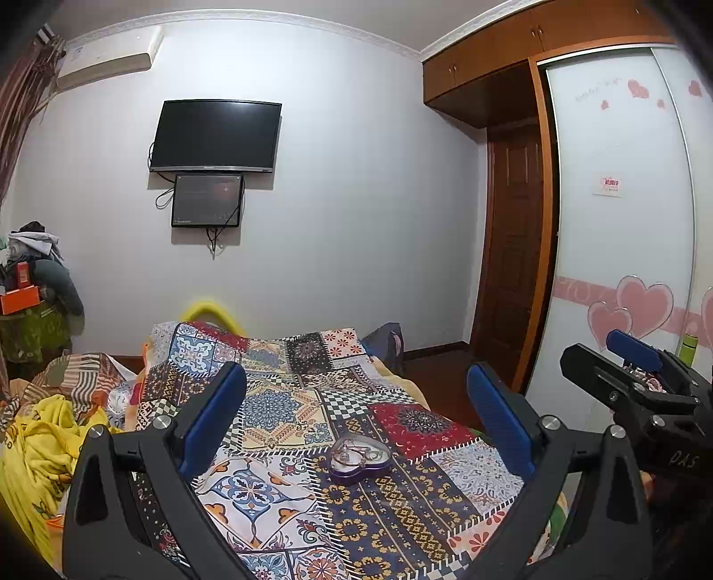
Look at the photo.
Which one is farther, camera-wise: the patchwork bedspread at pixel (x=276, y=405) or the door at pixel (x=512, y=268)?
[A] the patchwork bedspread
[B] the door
[B]

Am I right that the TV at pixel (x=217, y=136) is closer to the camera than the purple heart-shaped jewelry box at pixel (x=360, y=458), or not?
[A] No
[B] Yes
[A]

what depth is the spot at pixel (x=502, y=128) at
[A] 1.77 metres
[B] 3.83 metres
[A]

